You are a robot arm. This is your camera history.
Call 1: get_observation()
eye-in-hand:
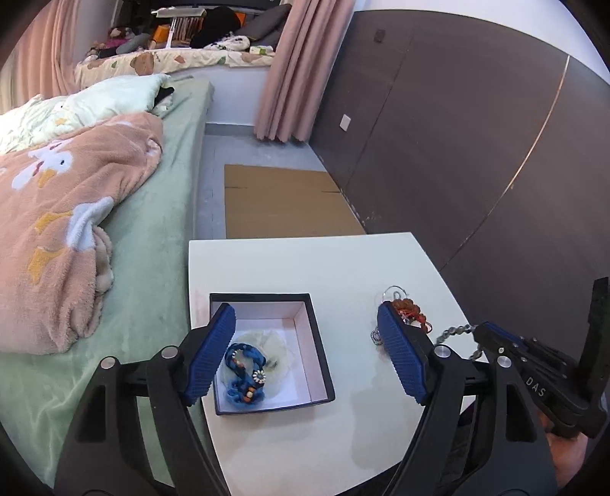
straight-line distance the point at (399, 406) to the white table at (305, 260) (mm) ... 254
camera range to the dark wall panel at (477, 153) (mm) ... 594
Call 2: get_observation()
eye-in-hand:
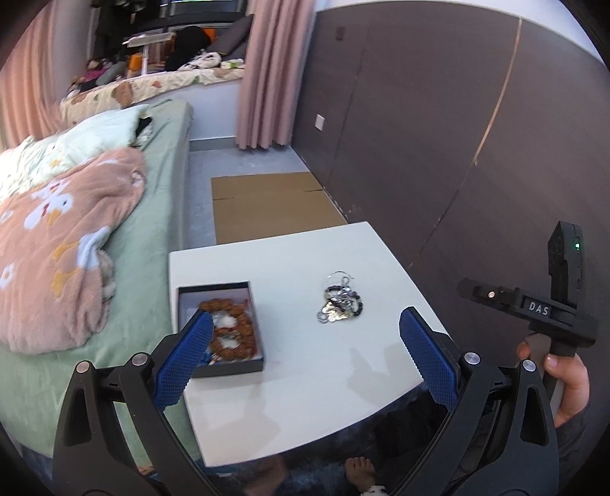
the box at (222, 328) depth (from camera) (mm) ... 296
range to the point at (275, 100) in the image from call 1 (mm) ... 1349
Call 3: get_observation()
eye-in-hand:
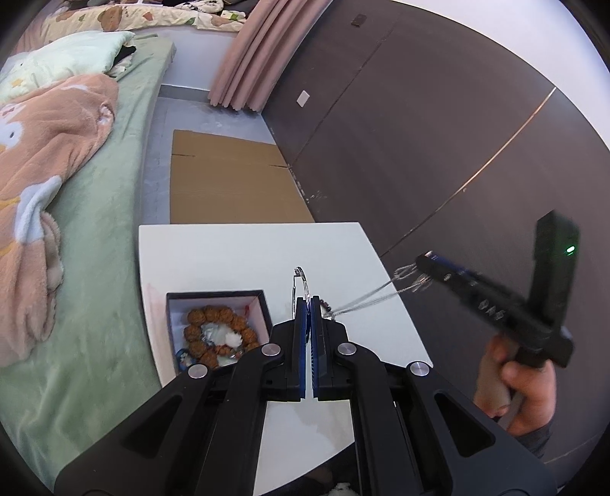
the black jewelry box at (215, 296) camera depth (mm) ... 222
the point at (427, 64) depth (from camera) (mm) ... 630
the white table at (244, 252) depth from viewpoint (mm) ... 335
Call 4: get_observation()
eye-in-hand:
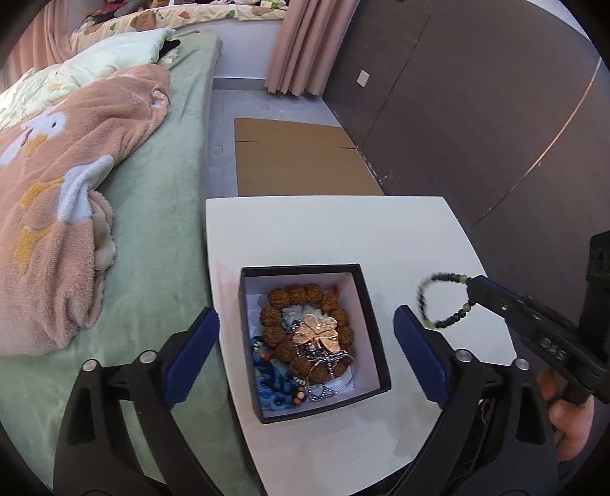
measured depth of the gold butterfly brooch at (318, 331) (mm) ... 192
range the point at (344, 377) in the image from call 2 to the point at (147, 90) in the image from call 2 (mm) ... 1884
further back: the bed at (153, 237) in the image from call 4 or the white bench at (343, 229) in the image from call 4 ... white bench
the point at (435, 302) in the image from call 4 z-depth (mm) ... 283
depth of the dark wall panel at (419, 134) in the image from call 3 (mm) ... 725
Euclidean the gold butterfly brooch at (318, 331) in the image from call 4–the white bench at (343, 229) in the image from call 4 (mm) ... 151
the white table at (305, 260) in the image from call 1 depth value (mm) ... 358
